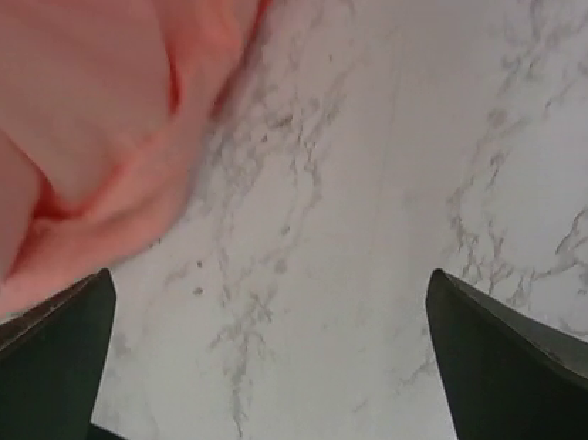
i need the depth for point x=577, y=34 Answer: It's 35.9 centimetres away.
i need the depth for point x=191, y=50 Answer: It's 52.5 centimetres away.
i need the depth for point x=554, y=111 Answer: It's 35.2 centimetres away.
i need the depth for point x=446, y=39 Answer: It's 42.0 centimetres away.
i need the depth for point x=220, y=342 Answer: It's 46.0 centimetres away.
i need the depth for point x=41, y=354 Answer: It's 10.4 centimetres away.
